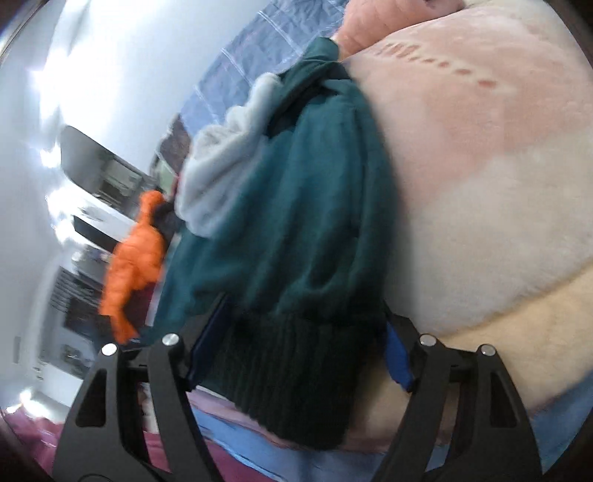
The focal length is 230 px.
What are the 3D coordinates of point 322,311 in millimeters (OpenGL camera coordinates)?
(12, -36, -103)

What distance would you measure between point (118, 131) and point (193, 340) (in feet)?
7.780

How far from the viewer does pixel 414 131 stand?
0.143 metres

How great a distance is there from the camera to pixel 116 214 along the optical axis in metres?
2.765

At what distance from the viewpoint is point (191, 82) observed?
117.6 centimetres

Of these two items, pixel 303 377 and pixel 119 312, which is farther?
pixel 119 312

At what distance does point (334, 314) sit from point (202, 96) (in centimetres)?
151.3

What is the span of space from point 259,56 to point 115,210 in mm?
3298

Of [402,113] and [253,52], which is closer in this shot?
[402,113]

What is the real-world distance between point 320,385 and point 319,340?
0.074 ft

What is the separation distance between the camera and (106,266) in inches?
135.62

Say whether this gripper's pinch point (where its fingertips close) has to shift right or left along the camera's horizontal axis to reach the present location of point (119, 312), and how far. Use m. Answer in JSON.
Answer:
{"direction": "left", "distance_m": 0.558}

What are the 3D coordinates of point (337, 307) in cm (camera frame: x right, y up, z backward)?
(1.9, -3.4, -10.2)

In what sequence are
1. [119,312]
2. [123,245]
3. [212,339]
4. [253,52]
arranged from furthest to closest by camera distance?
[253,52], [123,245], [119,312], [212,339]

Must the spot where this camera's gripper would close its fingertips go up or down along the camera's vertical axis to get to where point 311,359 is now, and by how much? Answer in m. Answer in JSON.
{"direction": "down", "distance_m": 0.021}

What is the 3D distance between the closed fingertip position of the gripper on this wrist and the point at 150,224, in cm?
85.6

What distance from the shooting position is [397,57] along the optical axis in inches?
7.05

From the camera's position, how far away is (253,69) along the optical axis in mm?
960

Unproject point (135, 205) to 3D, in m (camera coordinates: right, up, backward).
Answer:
(-2.952, 0.548, -3.412)

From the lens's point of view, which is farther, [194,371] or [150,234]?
[150,234]

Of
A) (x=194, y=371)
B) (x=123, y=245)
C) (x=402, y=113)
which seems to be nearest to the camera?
(x=194, y=371)

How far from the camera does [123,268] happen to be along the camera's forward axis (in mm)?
640

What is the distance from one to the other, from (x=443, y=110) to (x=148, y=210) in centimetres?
96.7

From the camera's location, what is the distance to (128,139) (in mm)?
1560

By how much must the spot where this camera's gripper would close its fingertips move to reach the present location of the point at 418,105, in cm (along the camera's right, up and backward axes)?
(9.9, 14.3, -1.6)

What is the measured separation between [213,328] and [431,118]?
0.641ft

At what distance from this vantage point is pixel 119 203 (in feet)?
10.135
